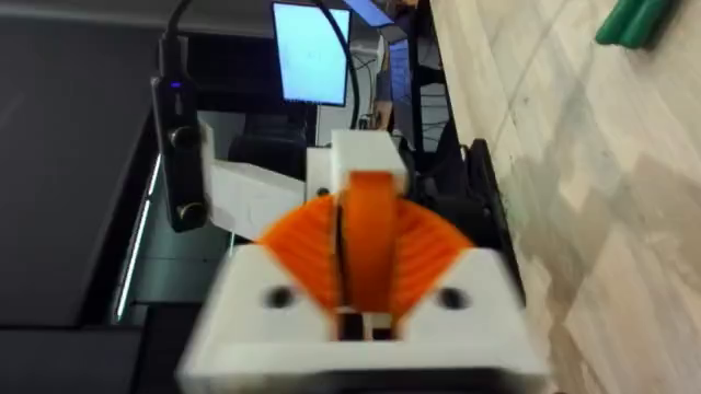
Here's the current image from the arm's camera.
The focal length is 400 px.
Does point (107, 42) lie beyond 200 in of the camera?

no

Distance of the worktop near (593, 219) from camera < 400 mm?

yes

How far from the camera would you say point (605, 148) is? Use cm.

about 26.6 cm

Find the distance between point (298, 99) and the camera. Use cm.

about 235.7 cm

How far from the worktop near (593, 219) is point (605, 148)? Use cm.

about 4.9 cm

